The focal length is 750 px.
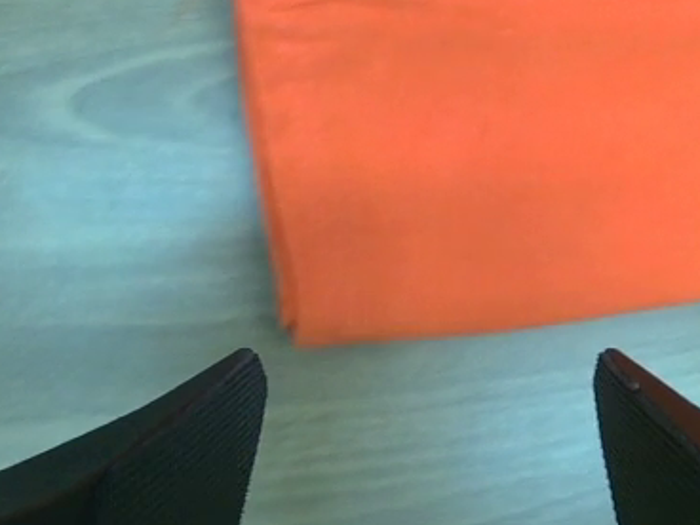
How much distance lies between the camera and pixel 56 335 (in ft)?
0.750

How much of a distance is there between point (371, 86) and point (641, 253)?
10.6cm

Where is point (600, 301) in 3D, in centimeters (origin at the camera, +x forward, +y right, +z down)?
(24.2, 8.4, 1.3)

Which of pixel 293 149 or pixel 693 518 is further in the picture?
pixel 293 149

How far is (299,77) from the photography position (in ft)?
0.751

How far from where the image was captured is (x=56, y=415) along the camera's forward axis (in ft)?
0.754

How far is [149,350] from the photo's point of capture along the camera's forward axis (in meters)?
0.231

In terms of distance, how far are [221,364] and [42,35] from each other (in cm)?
13.5

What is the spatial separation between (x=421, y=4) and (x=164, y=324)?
12.5 cm

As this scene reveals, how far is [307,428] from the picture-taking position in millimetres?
237

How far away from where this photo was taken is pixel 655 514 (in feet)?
0.330

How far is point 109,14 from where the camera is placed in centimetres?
22.5

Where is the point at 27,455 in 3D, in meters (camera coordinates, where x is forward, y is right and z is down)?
(0.230, -0.093, 0.056)

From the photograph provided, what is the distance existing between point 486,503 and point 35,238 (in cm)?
16.2

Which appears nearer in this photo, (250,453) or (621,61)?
(250,453)

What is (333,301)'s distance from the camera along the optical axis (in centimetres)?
22.5

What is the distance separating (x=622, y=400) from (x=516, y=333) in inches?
4.86

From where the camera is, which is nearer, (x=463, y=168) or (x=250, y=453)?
(x=250, y=453)

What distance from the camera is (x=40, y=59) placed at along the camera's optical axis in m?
0.224

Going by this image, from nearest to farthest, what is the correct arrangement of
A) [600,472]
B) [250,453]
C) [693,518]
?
[693,518], [250,453], [600,472]

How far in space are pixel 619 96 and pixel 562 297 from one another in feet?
0.231

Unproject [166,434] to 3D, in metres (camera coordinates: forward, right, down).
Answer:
(0.105, -0.024, 0.023)

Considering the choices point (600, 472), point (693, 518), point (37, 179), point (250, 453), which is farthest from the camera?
point (600, 472)
